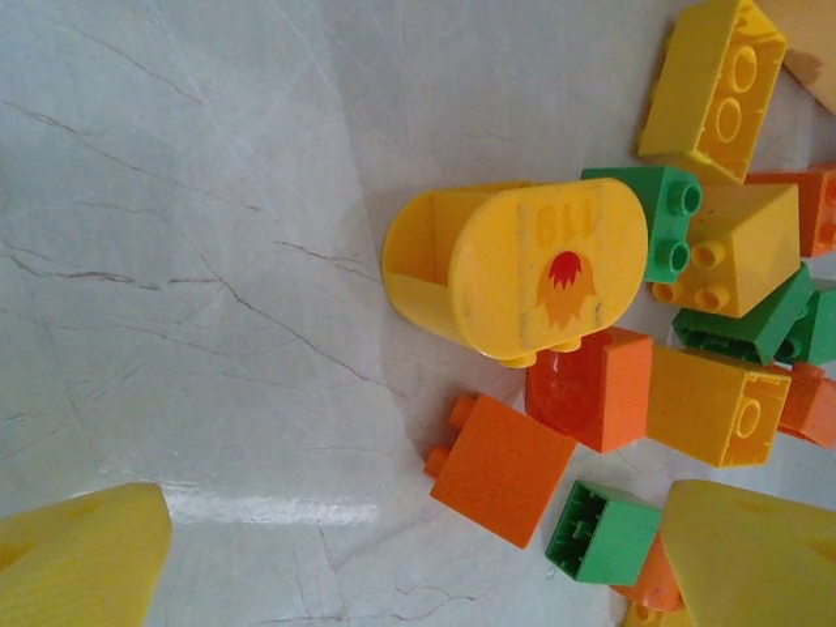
Query: Tracing a straight line with your finger from the orange brick at (500,473) toward the green brick at (750,338), do you move left or right?
1) right 2) left
Result: 1) right
Query: If sunlight bounced off a mirror at the green lego at (605,532) and landed on the green brick at (750,338), which way in the frame would the reflected light travel, right or left?
1) left 2) right
Result: 2) right
Query: As the camera sees it, are both 'the gripper isn't right of the green lego at (605,532)' and 'the green lego at (605,532) isn't left of the gripper' true?
1) yes 2) no
Result: 1) yes
Query: If the photo were read like a map with north at the top, which of the orange brick at (500,473) or the green brick at (750,338) would be further north?
1) the orange brick 2) the green brick
Result: 2) the green brick
